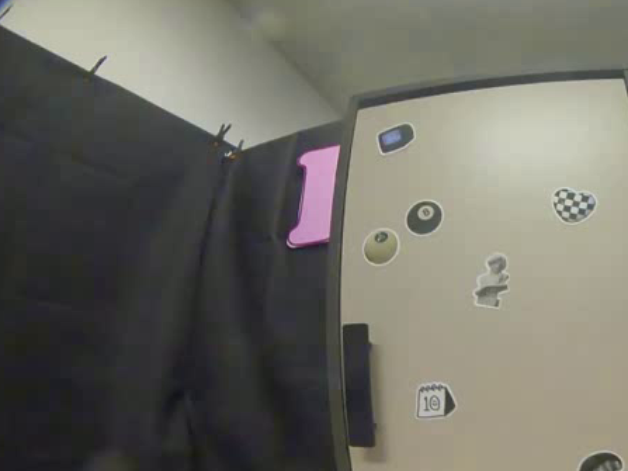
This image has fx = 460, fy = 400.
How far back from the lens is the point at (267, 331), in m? Looks like 1.197 meters.
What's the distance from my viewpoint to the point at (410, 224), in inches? Estimated at 20.5 inches.
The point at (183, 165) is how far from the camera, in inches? It's about 57.7 inches away.
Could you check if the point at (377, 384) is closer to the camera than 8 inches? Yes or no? No
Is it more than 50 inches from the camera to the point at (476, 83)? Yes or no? No
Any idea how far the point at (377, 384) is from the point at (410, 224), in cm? Best guess: 20.6 centimeters.
